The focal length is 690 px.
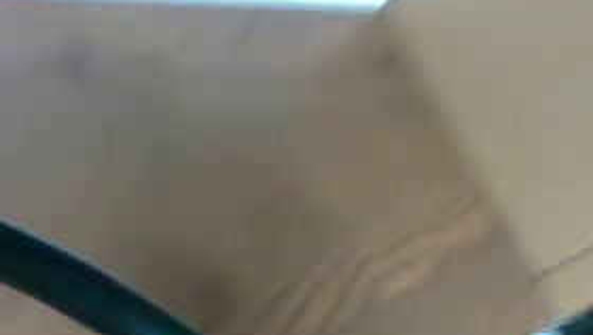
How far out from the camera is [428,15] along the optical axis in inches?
34.39

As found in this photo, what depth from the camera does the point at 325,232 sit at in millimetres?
650

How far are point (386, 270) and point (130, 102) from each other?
0.28m

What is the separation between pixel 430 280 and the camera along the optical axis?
0.70 m

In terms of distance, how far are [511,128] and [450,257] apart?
0.19 metres

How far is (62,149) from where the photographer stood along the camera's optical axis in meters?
0.54

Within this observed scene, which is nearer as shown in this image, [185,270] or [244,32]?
[185,270]

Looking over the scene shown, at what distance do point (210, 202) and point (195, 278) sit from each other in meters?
0.07

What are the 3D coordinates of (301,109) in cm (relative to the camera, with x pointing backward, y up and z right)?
(-72.0, 5.8, 0.8)

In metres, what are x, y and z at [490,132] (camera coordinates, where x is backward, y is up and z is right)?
(-0.839, 0.044, 0.241)

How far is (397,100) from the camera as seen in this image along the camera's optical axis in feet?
2.74

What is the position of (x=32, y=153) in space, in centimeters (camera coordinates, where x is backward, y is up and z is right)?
(-52.4, 0.8, -18.2)

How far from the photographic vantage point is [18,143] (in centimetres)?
52.2

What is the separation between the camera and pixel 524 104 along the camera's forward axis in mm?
800

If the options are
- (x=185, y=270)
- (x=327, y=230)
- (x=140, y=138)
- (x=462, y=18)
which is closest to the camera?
(x=185, y=270)

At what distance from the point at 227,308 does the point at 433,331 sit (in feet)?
0.75

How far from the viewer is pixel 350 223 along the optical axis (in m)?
0.68

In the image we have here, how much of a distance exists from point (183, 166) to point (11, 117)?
12.9 cm

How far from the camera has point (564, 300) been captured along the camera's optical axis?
0.80m

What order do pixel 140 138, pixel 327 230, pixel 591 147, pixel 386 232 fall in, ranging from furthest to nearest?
pixel 591 147 → pixel 386 232 → pixel 327 230 → pixel 140 138

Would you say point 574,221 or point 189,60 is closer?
point 189,60
